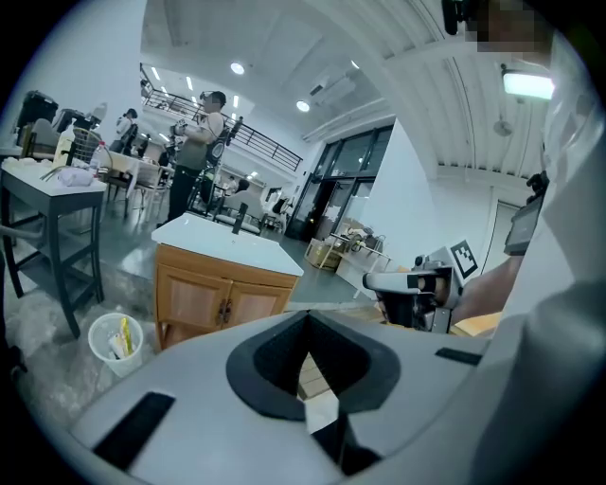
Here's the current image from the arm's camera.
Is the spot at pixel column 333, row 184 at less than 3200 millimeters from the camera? No.
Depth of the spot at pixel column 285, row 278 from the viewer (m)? Close to 0.620 meters.
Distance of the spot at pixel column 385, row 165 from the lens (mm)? Somewhere near 2727 millimeters.
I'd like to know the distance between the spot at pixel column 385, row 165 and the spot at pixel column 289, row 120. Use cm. Roughly 502.4 centimeters in a straight line.
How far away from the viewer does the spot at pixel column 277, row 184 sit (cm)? Somewhere near 589.3 centimeters.
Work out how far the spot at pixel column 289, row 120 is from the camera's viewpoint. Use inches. Close to 203.5 inches.
